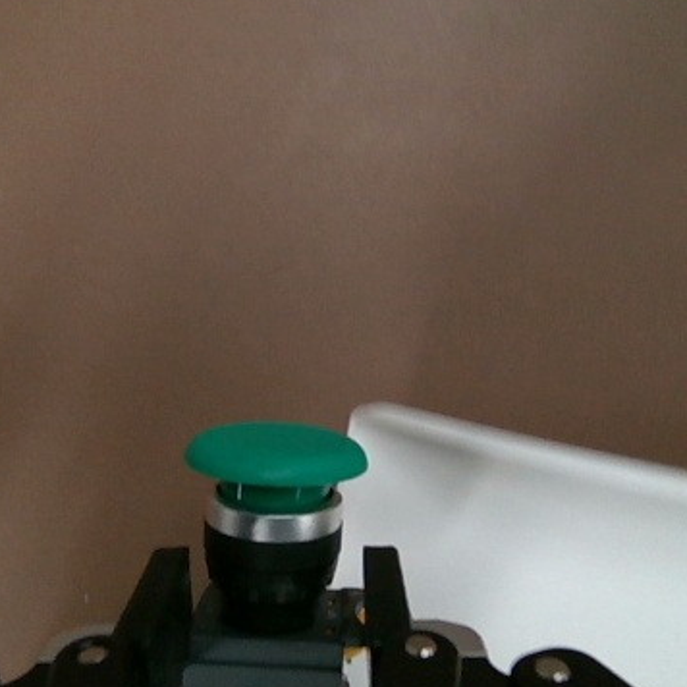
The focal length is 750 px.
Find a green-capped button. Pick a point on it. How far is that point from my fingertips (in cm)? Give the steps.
Where the fingertips would meet: pixel (273, 585), depth: about 16.4 cm
Green-capped button: pixel (269, 466), depth: about 14.6 cm
Ahead = object depth - fingertip depth = 14.6 - 16.4 = -1.8 cm
Right of the fingertips: about 0.0 cm
Down from the fingertips: about -3.0 cm
Total distance = sqrt(ahead^2 + right^2 + down^2) = sqrt((-1.8)^2 + 0.0^2 + (-3.0)^2) = 3.5 cm
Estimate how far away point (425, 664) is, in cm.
11.1
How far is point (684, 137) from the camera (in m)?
0.334
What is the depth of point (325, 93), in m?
0.337
